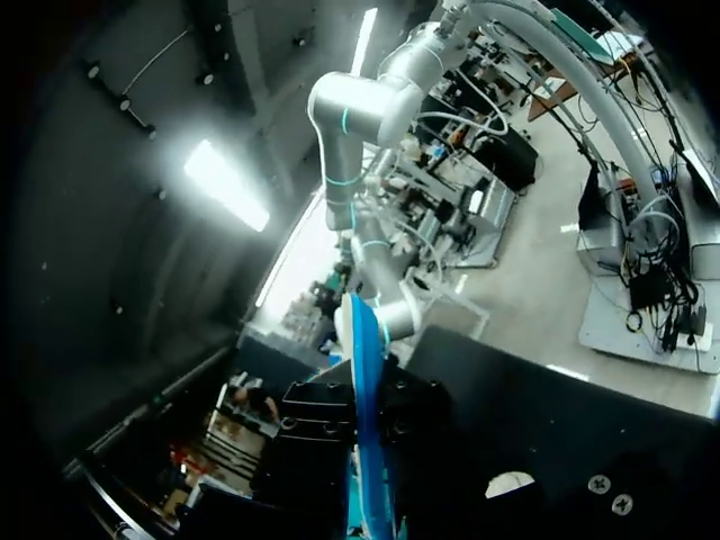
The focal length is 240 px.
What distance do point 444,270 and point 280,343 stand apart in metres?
1.88

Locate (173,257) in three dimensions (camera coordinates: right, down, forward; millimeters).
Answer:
(-2325, -237, 2169)

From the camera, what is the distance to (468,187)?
5.905 ft

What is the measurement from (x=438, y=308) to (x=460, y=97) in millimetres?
3315

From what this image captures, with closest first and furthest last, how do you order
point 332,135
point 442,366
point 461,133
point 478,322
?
1. point 332,135
2. point 442,366
3. point 478,322
4. point 461,133

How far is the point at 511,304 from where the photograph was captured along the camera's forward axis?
1366mm

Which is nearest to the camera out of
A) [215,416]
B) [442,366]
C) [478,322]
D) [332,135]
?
[332,135]

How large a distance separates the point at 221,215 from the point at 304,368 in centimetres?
239.2

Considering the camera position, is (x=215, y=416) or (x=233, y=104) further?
(x=215, y=416)

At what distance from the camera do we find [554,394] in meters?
0.24

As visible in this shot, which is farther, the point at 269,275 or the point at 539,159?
the point at 269,275

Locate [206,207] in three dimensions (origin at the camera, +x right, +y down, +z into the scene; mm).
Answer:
(-2007, -867, 2402)

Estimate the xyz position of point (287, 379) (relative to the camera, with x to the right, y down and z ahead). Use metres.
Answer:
(-0.712, 0.927, 1.920)

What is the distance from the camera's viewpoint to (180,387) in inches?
105.49

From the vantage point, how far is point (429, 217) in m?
3.27

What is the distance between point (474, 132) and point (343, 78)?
6.696 ft

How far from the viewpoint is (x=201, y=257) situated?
2.79 metres

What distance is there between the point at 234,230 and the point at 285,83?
2344 millimetres

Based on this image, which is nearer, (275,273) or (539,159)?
(539,159)

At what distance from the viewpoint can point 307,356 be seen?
203.0cm

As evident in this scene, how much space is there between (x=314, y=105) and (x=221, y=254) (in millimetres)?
3698

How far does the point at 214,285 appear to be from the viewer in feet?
11.26

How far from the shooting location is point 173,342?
269.4 cm
